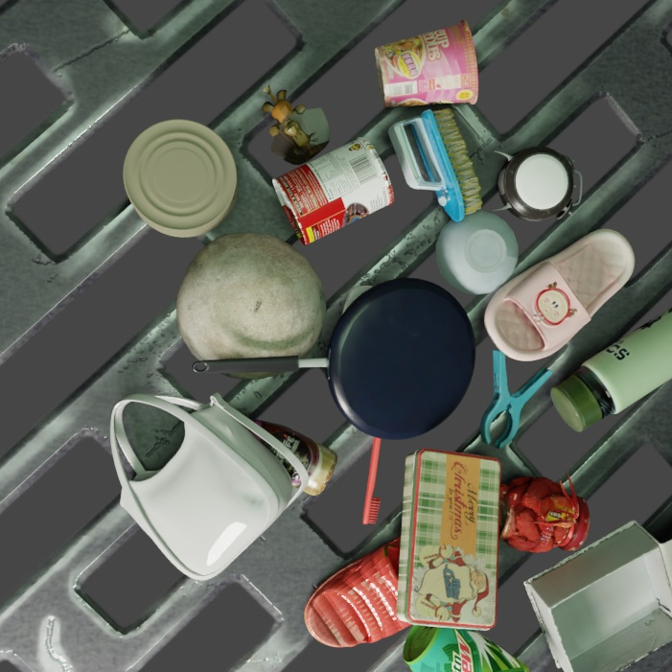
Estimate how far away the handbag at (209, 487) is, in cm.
100.6
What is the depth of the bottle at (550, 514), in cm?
108.4
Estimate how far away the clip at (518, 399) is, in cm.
111.0
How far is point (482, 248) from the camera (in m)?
1.065
